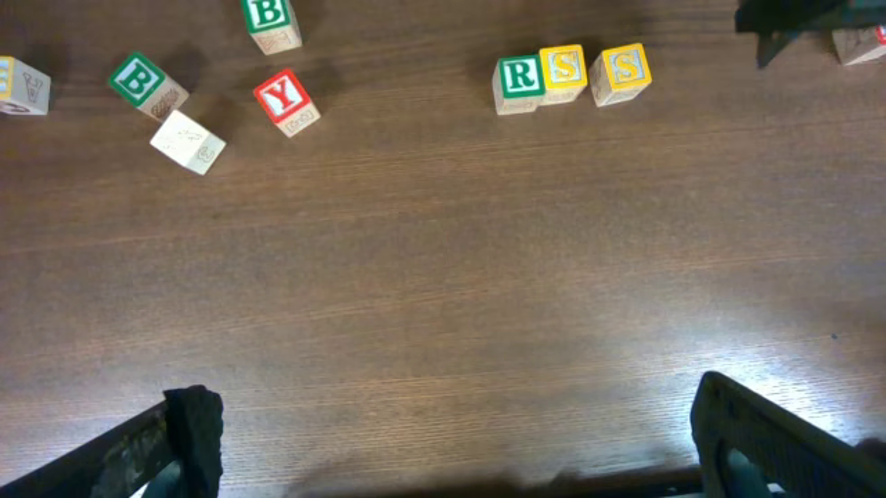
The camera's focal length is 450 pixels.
Prompt: For this image, determine the depth of the red-edged cube at (284, 98). Report lengths in millimeters. Roughly is fine. Digits only.
Response: 308

Prompt: How far is the fingertip position from the yellow-faced wooden cube at (564, 69) in millimeters? Roughly is fine. Digits only.
Response: 283

Prompt: In the tool frame, what's the up-or-down component of the offset to the red-edged cube at (284, 98) from the tool axis in millimeters? Roughly is fine. Digits only. Count down as positive.
Response: -30

Prompt: What's the lateral misalignment of the red-edged cube at (284, 98) relative to the jaws in millimeters? Roughly is fine. Digits only. Positive means right.
Response: -110

